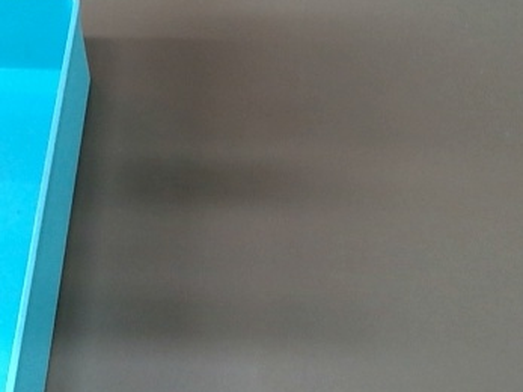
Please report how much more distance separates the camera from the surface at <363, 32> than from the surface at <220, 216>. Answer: 7.6 cm
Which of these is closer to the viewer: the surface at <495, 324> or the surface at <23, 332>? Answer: The surface at <23, 332>
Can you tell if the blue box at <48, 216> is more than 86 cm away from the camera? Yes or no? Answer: No
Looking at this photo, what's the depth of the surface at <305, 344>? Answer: 44.4 cm
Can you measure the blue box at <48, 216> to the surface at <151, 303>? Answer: 10.8 cm
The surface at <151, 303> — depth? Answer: 44.5 cm
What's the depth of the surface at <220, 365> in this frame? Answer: 43.4 cm
